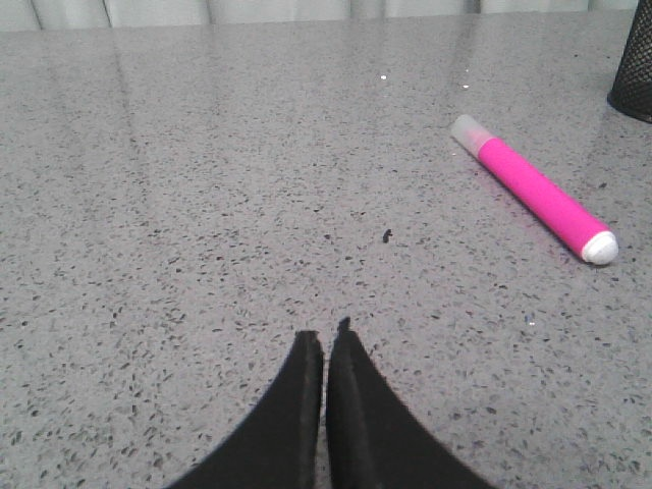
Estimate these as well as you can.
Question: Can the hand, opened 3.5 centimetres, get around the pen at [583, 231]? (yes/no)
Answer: Yes.

